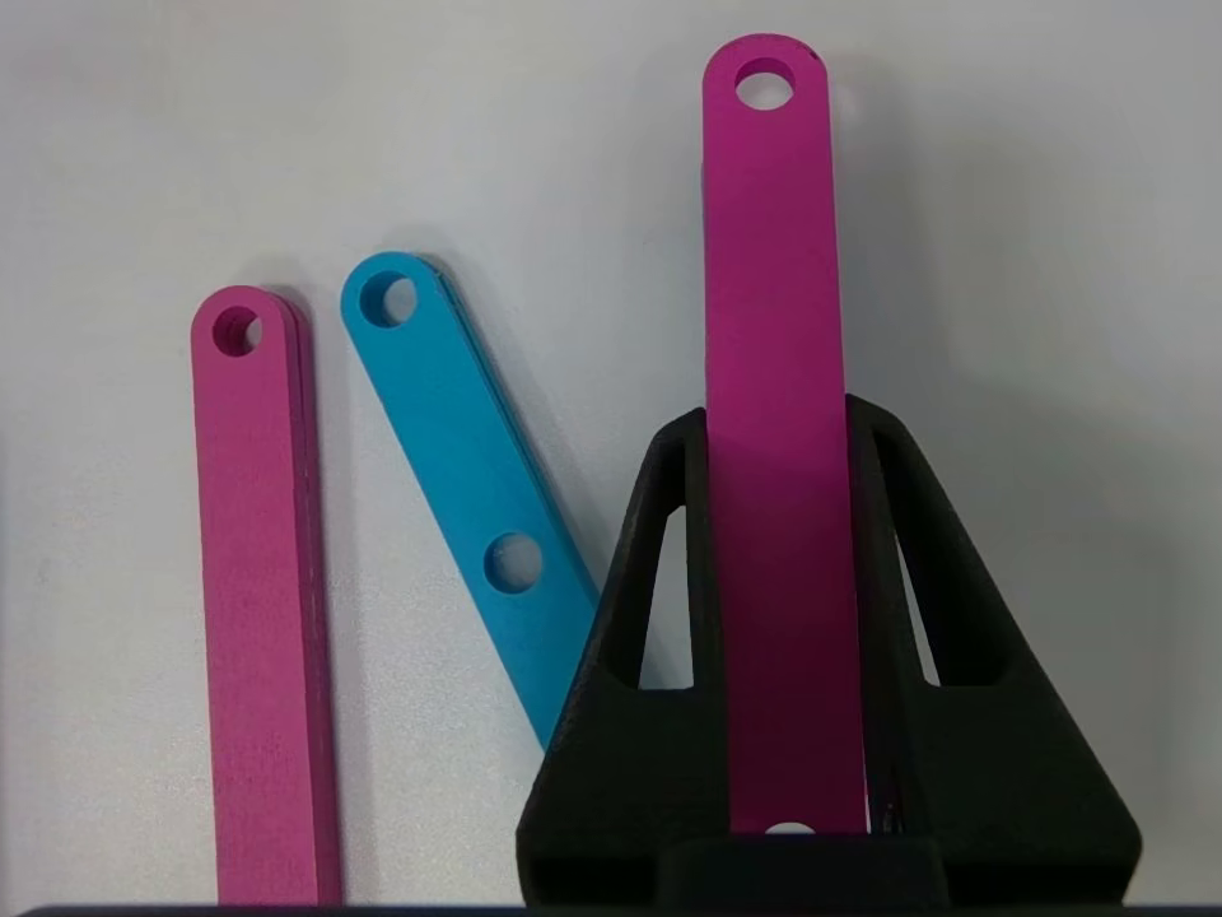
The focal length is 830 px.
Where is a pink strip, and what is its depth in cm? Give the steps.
Location: (780, 419)
Edge pixels: (707, 438), (848, 431)
Apparent size = √((848 - 707)² + (438 - 431)²) = 141 px
Actual size ≈ 2.0 cm
Depth = focal length · actual size / apparent size = 830 · 2.0 / 141 = 11.8 cm
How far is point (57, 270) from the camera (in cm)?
15.9
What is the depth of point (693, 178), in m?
0.149
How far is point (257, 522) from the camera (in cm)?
14.3
